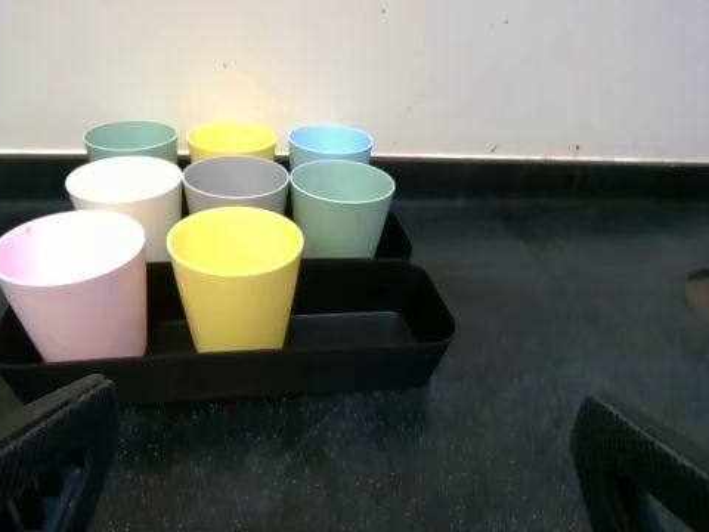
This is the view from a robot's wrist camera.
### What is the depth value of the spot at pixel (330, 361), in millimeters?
268 millimeters

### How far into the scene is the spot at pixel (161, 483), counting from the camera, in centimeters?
22.9 centimeters

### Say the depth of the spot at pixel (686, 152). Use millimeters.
584 millimeters

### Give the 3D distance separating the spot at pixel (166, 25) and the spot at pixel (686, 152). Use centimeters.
58.2 centimeters

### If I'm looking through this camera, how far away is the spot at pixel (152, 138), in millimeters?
395 millimeters

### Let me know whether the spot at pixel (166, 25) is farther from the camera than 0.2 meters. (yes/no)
yes

